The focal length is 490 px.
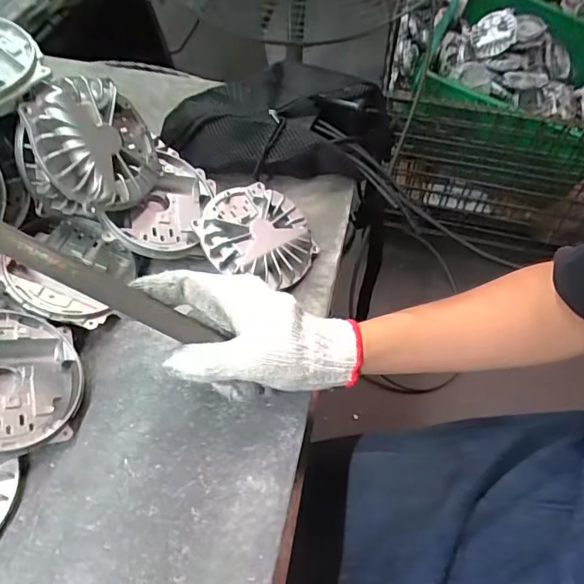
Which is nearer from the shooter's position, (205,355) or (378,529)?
(205,355)

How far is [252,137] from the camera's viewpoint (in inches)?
20.55

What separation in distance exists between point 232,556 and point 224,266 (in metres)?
0.229

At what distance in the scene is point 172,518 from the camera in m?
0.352

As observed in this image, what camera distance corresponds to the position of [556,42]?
4.707 ft

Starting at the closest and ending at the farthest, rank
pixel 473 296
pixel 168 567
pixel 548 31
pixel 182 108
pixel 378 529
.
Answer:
pixel 168 567 → pixel 473 296 → pixel 378 529 → pixel 182 108 → pixel 548 31

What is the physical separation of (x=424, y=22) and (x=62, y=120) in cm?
164.7

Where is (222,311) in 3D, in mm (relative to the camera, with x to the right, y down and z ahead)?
(-51, 15, 361)

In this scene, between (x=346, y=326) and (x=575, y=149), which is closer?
(x=346, y=326)

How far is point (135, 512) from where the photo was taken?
1.160 feet

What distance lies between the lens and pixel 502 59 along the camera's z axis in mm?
1333

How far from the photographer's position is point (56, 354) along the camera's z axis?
40.8 cm

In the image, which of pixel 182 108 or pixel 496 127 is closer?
pixel 182 108

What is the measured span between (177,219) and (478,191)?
115.0 centimetres

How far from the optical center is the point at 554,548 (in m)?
0.381

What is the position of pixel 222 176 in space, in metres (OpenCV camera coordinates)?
(-0.079, -0.131, 0.555)

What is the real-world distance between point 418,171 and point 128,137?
1.094 m

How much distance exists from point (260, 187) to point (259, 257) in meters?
0.086

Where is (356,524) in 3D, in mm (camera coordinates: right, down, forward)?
(67, 240, 505)

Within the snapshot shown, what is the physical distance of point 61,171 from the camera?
1.240ft

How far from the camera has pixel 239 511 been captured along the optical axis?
35.6 cm

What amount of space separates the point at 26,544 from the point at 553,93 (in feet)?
5.105

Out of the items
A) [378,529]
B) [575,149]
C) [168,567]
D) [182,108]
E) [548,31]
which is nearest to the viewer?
[168,567]
